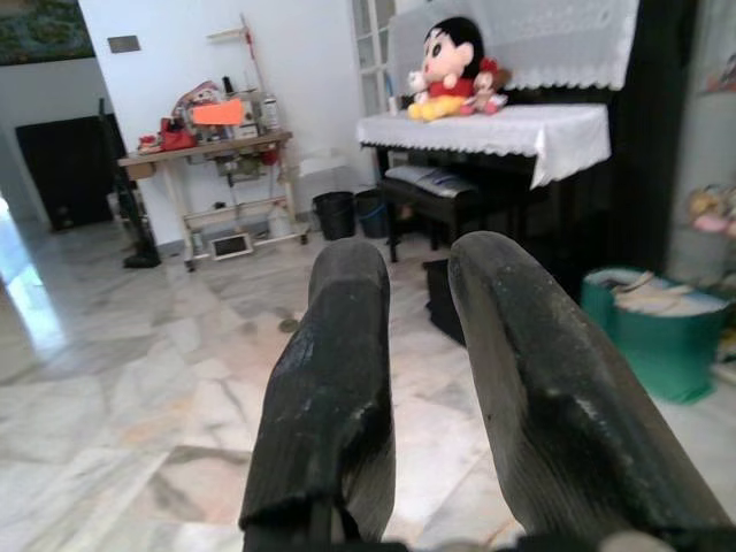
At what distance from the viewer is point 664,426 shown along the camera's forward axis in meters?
0.07

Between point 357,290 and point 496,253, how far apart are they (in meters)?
0.03

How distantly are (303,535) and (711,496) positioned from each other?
5.2 cm

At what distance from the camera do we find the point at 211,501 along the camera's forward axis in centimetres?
111.5

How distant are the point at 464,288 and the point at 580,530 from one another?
44 millimetres

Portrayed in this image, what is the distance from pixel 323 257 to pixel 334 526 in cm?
4.9

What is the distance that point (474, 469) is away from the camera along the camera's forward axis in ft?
3.67

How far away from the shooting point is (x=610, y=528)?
0.06m

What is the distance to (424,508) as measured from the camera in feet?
3.41

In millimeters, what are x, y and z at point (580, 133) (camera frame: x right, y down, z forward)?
(626, -409, 1350)

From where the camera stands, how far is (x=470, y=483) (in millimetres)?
1085

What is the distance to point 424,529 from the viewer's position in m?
1.00

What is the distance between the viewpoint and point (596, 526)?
6.5cm

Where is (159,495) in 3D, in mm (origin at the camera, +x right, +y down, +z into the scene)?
(-528, 562, 1152)

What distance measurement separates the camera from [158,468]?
1238 mm

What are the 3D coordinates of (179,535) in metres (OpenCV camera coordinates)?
(-0.430, 0.600, 1.043)
